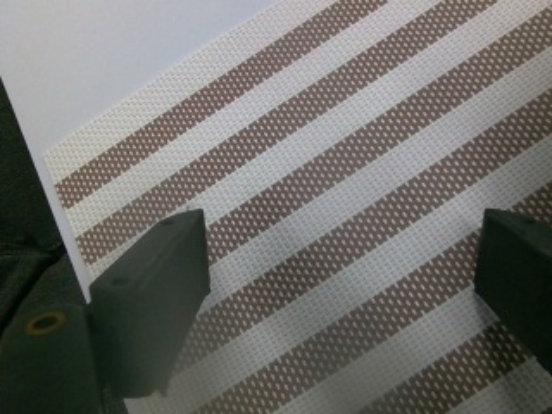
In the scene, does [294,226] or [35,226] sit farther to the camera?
[35,226]

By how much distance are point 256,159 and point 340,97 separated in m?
0.035

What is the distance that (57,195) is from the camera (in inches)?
5.57

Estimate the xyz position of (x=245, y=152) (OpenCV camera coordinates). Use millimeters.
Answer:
(-10, -18, 126)

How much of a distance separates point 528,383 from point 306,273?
66mm

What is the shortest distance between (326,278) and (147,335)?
0.056 meters

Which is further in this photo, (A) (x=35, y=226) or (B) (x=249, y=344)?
(A) (x=35, y=226)

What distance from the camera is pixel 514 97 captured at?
0.108m

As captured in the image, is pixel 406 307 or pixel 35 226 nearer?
pixel 406 307

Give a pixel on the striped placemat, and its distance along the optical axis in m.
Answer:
(333, 173), 0.117 m

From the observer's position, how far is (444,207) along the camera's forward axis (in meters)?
0.106

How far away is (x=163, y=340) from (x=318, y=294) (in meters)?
0.049

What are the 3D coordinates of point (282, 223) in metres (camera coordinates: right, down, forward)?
(0.002, 0.005, 0.118)

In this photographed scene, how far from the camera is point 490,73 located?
11.2 centimetres

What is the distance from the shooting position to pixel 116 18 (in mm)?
155

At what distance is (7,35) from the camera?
0.167 metres

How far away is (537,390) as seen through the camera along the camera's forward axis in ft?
0.297

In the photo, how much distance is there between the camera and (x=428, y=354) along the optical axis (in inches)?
3.89
